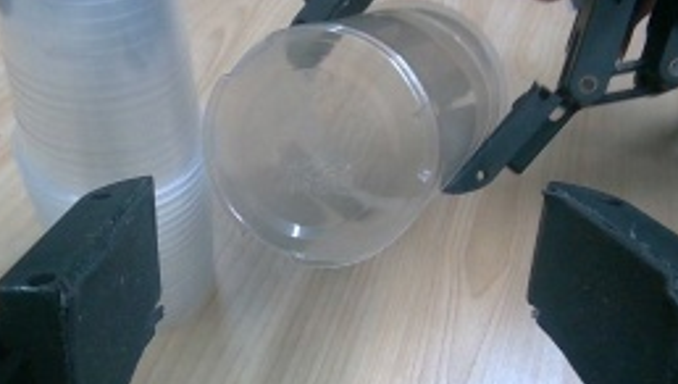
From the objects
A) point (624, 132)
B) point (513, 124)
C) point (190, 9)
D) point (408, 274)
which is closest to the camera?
point (513, 124)

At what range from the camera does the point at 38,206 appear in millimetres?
195

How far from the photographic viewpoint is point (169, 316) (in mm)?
249

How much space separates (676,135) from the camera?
41.0cm

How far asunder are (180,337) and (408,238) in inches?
5.19

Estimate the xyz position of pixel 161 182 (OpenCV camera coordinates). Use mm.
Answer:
(-62, -3, 195)

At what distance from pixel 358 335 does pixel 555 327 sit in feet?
0.588

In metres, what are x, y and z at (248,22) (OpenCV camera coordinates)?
(-0.071, -0.131, 0.439)

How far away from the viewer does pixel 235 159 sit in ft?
0.403

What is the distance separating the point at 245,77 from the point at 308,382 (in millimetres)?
170

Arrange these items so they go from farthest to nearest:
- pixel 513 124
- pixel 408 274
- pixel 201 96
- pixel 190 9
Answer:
pixel 190 9 → pixel 201 96 → pixel 408 274 → pixel 513 124

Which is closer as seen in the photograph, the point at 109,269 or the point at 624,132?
the point at 109,269

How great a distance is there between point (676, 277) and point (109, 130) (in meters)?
0.152

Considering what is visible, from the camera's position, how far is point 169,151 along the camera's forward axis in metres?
0.191

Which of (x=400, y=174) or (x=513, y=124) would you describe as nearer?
(x=400, y=174)

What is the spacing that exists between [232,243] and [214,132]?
0.178 metres

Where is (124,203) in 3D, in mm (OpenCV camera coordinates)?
(-34, 2, 89)

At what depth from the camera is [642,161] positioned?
15.18 inches

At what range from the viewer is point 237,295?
27.4cm

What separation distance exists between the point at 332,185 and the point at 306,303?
16.8 centimetres

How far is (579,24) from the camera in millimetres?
167

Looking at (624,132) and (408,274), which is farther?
(624,132)

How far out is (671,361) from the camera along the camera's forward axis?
7.3 centimetres
